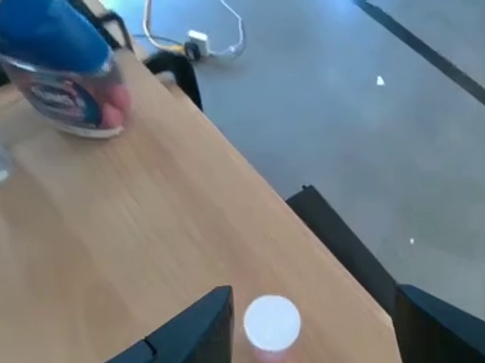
The fingertips would draw even with the round white cap at (270, 315) after a forward move of 7.1 cm.
To aim the arm at the round white cap at (270, 315), jog it 1.6 cm left and 4.8 cm down.
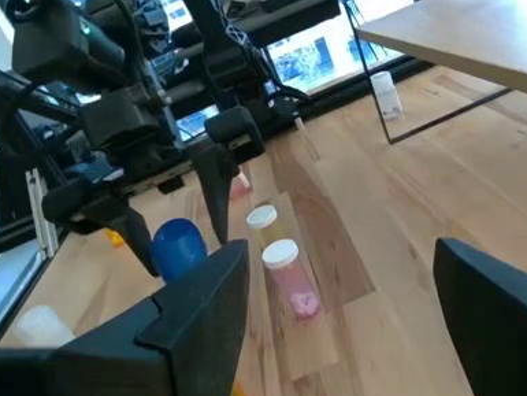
The fingertips would draw even with the small vial at (281, 261) after a forward move of 18.3 cm.
To aim the arm at the small vial at (281, 261), jog it 3.0 cm left and 11.1 cm down.
